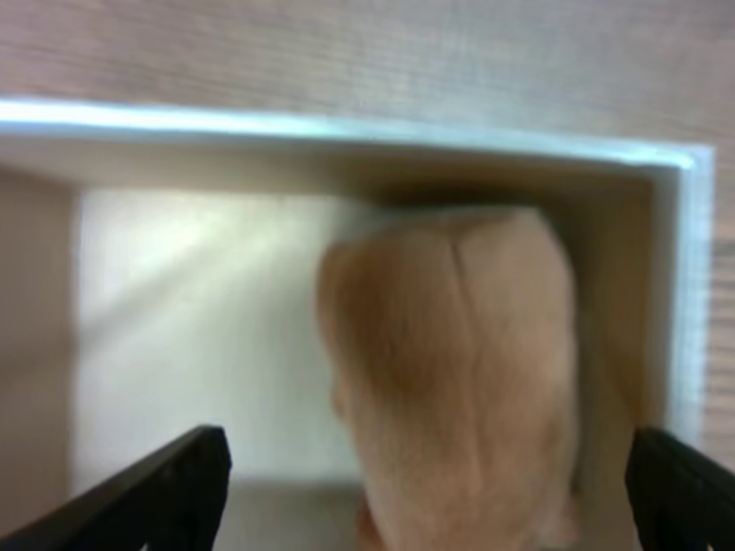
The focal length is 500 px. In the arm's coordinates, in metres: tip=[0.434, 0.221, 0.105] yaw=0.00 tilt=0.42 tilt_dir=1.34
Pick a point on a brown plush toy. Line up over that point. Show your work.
Brown plush toy: at (446, 300)
Going straight down, the gripper lands at: (405, 400)
Error right in the picture: about 0.011 m
Error up in the picture: about 0.027 m
Picture right, in the arm's axes = (cos(yaw), sin(yaw)) = (cos(0.00), sin(0.00)) = (1.000, 0.000)
Picture up, in the arm's axes = (-sin(yaw), cos(yaw)) = (0.000, 1.000)
Move = error right * picture right + error up * picture up = 0.011 * (1.000, 0.000) + 0.027 * (0.000, 1.000) = (0.011, 0.027) m
Target = tip + move = (0.434, 0.221) + (0.011, 0.027) = (0.445, 0.248) m
Length of the move = sqrt(0.011^2 + 0.027^2) = 0.029 m
Lined up before moving (within 0.02 m)? 0.029 >= 0.02, so no
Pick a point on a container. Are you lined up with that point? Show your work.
Container: at (140, 222)
Going straight down, the gripper lands at: (405, 400)
Error right in the picture: about -0.100 m
Error up in the picture: about 0.053 m
Picture right, in the arm's axes = (cos(yaw), sin(yaw)) = (cos(0.00), sin(0.00)) = (1.000, 0.000)
Picture up, in the arm's axes = (-sin(yaw), cos(yaw)) = (0.000, 1.000)
Move = error right * picture right + error up * picture up = -0.100 * (1.000, 0.000) + 0.053 * (0.000, 1.000) = (-0.100, 0.053) m
Target = tip + move = (0.434, 0.221) + (-0.100, 0.053) = (0.334, 0.274) m
Length of the move = sqrt((-0.100)^2 + 0.053^2) = 0.113 m
Lined up (within 0.02 m)? 0.113 >= 0.02, so no
